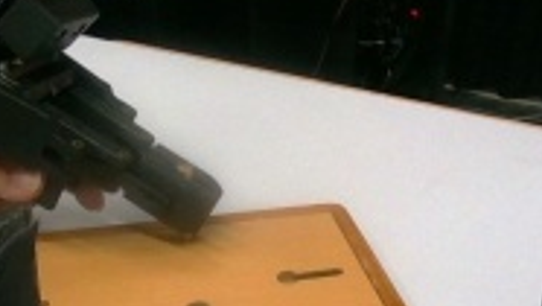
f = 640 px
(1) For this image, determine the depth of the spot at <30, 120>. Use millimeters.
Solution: 268
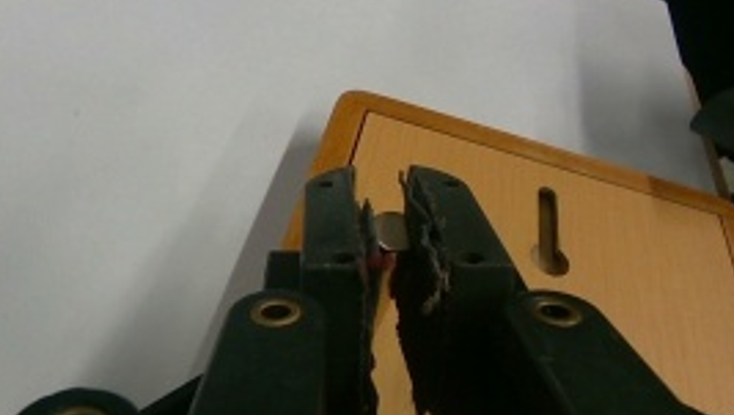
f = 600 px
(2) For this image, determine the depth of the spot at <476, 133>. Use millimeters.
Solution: 173
